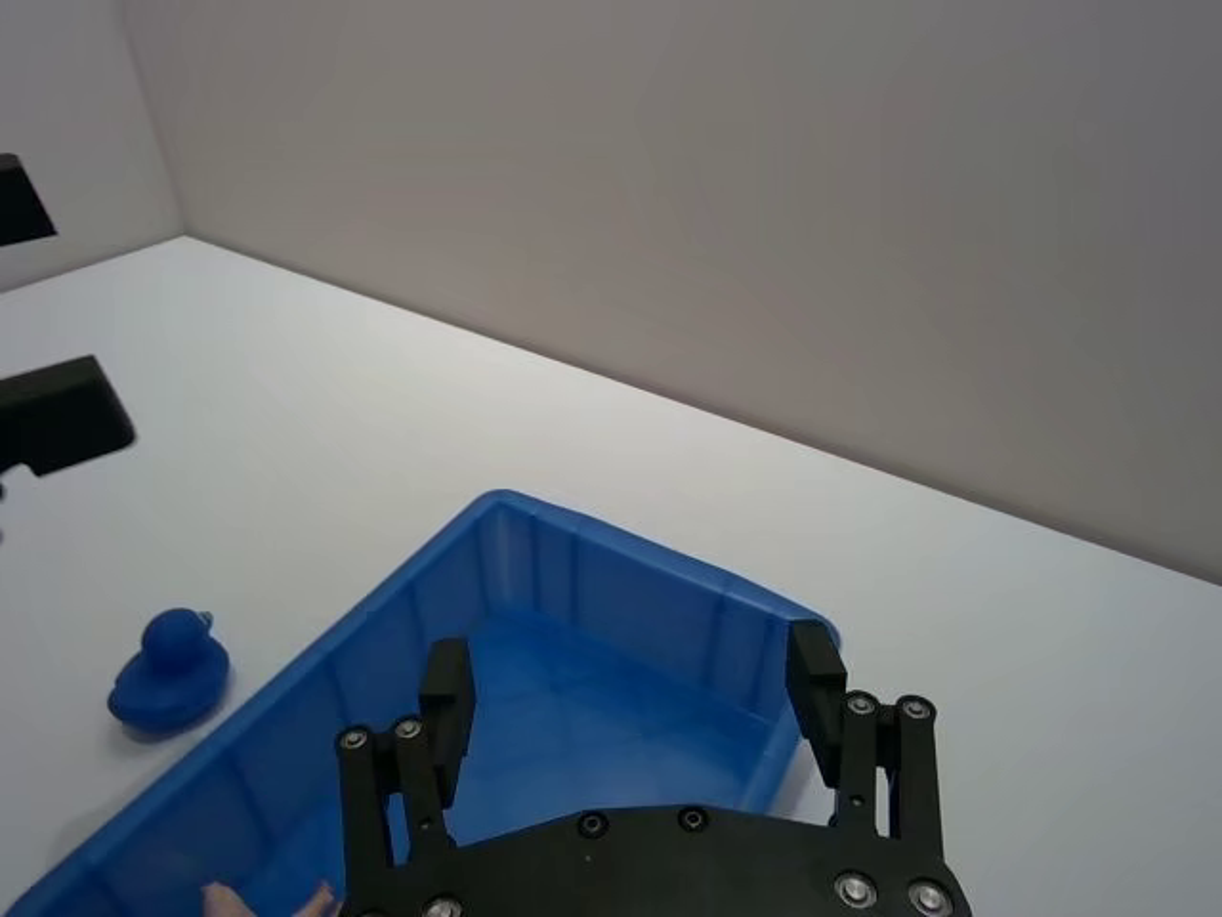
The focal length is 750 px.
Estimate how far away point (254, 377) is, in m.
0.576
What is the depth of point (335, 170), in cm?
63.9
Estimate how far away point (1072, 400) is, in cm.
42.6
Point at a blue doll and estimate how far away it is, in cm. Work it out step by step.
Pixel: (168, 673)
Endpoints: (136, 653), (220, 702)
Size in pixels = sqrt((220 - 136)^2 + (702 - 653)^2) = 97 px
Physical size: about 4.3 cm
Depth = focal length * physical size / size in pixels = 750 * 4.3 / 97 = 33.2 cm
